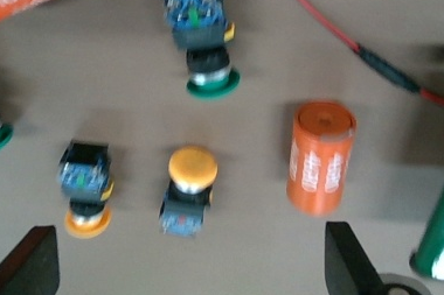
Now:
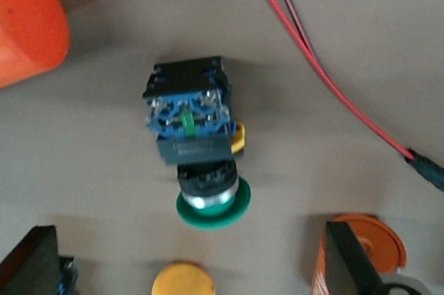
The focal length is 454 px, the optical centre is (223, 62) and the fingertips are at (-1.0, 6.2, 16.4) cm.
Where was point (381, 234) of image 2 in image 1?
[339, 113]
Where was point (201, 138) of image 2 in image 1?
[202, 28]
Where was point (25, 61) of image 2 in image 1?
out of view
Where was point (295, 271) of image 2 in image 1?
[277, 151]
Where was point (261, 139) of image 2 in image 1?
[247, 39]
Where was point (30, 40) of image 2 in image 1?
out of view
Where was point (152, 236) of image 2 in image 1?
[167, 123]
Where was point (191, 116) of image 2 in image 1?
[195, 11]
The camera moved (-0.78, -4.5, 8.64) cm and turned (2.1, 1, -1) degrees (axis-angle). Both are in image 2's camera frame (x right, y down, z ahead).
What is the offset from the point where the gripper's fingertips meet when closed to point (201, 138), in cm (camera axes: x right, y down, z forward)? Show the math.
Same point in image 1: (202, 28)
Lens distortion: small
Without the rotation = (202, 28) rotated by (-2.1, -1, 1) degrees = (195, 44)
Parallax in y = 44 - 138 = -94 px
Pixels from centre = 44 - 62 = -18 px
Depth = (focal length × move down - pixels from centre × move ahead) / parallax = (454 × (-4.5) - (-18) × 8.64) / (-94) = (-2043 - (-155.52)) / (-94) = -1887.48 / (-94) = 20.1 cm
Right of the camera = (x - centre x) × depth / focal length = (201 - 223) × 20.1 / 454 = -1.0 cm
Down from the camera = (y - centre y) × depth / focal length = (138 - 62) × 20.1 / 454 = 3.4 cm
From the fingertips = (right, down, depth) - fingertips = (-1.0, 3.4, 20.1) - (-1.0, 6.2, 16.4) = (0.0, -2.8, 3.7) cm
Would the fingertips close on that exact spot? no
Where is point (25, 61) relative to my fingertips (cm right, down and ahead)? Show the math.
Same point in image 1: out of view, so can't triangulate
Estimated depth ≈ 16.8 cm
Right of the camera = (x - centre x) × depth / focal length = (25 - 223) × 16.8 / 454 = -7.3 cm
Down from the camera = (y - centre y) × depth / focal length = (61 - 62) × 16.8 / 454 = 0.0 cm
From the fingertips = (right, down, depth) - fingertips = (-7.3, 0.0, 16.8) - (-1.0, 6.2, 16.4) = (-6.3, -6.2, 0.4) cm
Would the fingertips close on that exact spot? no
